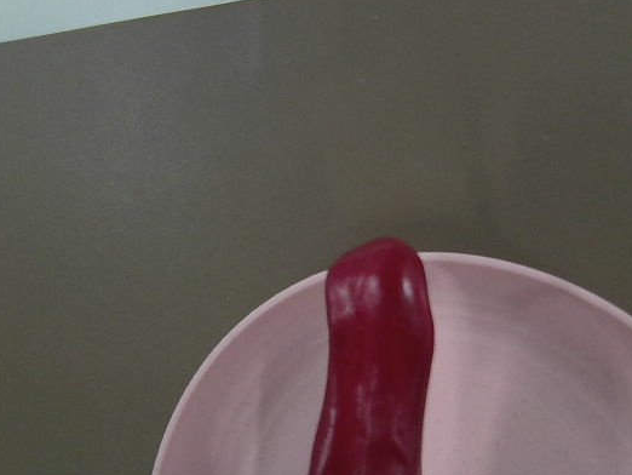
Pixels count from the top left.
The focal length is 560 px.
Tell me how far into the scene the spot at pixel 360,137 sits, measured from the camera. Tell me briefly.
The spot at pixel 360,137 lies at roughly 9.2in from the camera.
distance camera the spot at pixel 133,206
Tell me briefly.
From where the picture was taken, the spot at pixel 133,206 is about 10.4in away.
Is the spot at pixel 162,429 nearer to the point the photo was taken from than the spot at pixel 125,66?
yes
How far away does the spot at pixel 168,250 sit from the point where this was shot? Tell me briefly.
From where the picture was taken, the spot at pixel 168,250 is about 10.0in away.
